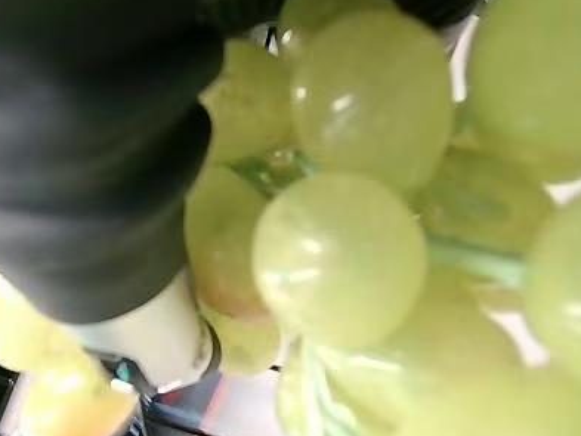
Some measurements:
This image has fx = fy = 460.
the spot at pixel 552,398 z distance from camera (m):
0.063
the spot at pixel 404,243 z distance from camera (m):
0.068
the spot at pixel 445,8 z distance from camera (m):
0.096
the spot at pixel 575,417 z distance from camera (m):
0.061
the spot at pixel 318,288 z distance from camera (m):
0.068
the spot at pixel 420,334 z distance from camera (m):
0.072
